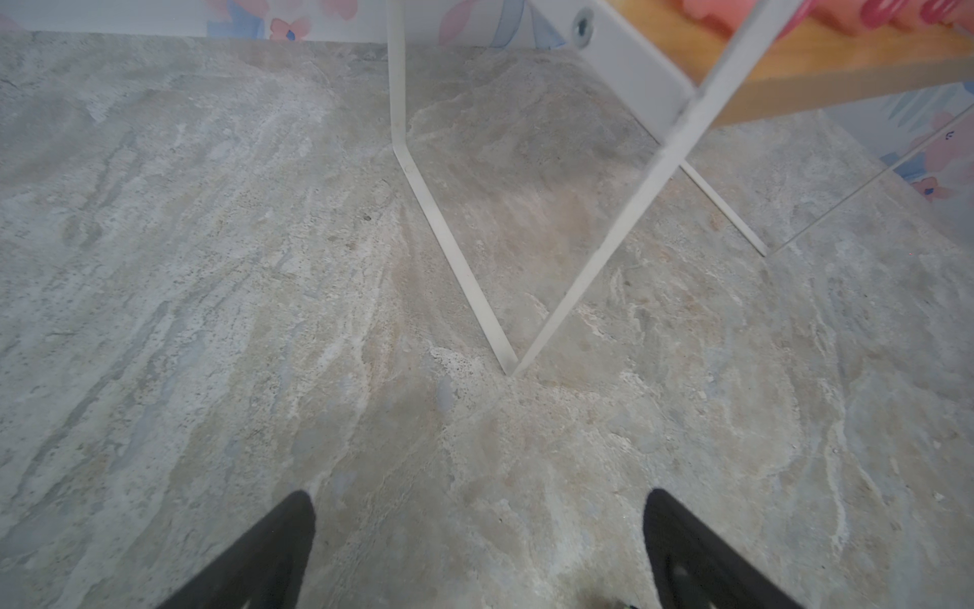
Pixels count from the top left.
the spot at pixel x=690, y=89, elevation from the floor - 16.4 cm.
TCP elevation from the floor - 9.0 cm.
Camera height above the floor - 19.5 cm.
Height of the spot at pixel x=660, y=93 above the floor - 16.0 cm.
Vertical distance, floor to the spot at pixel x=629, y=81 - 15.8 cm.
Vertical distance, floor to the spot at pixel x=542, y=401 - 0.0 cm.
